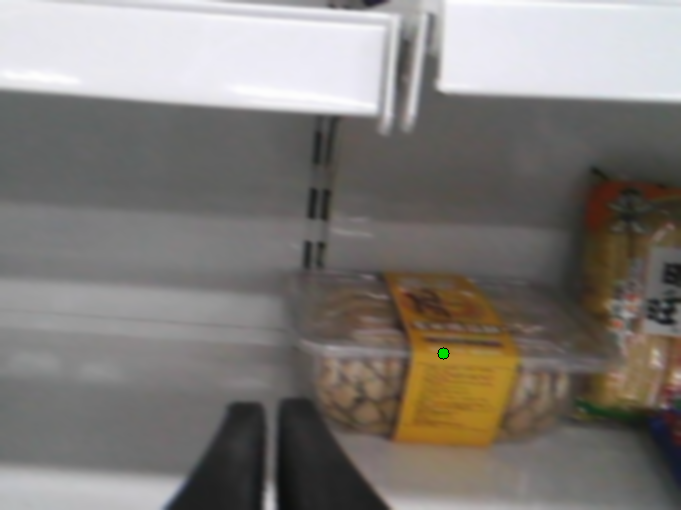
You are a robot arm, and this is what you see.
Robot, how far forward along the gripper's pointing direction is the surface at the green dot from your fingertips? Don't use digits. thirty centimetres
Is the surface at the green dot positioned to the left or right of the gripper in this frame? right
